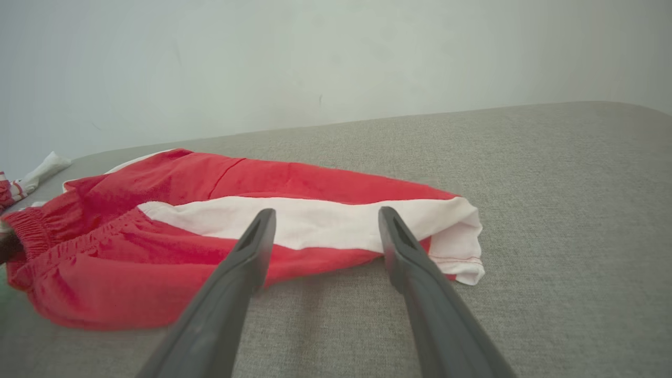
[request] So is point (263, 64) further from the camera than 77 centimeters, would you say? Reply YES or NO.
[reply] NO
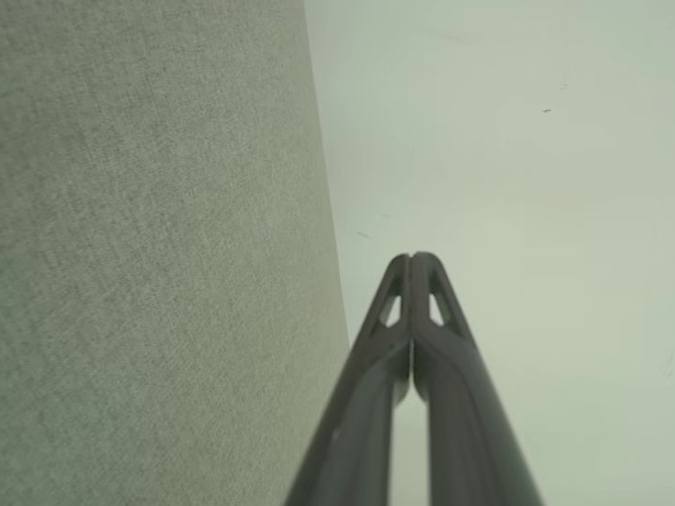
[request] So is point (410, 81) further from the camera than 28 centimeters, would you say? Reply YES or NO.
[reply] YES
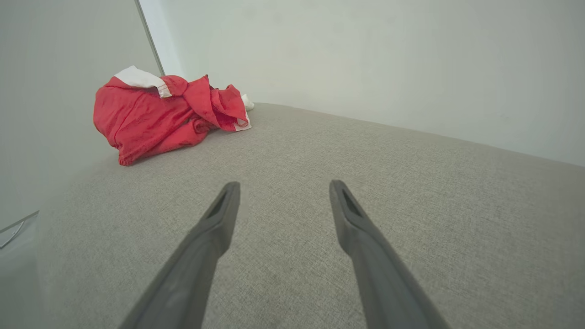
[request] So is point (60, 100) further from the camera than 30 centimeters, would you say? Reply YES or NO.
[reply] YES
